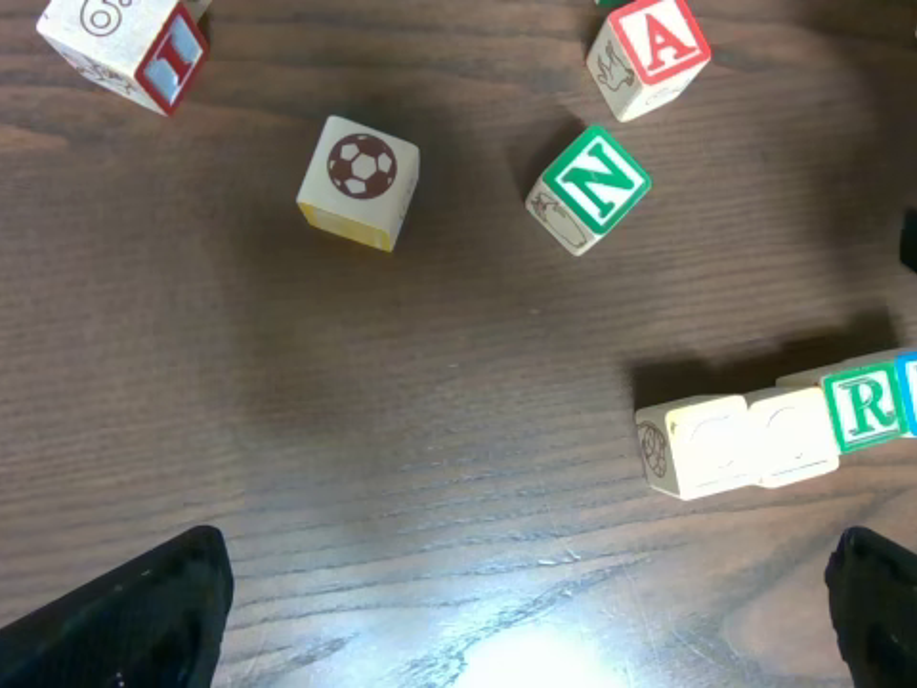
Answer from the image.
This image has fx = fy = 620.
- Sideways distance, fingertips to the cube at (360, 182)? (in cm)
- Left 5 centimetres.
- find the forward offset of the cube at (360, 182) from the fingertips along the gripper's pointing direction
(in cm)
- 12 centimetres.
- Vertically, in the gripper's view, how far is the cube at (360, 182) from the jaws' center line? (in cm)
- Up 3 centimetres.
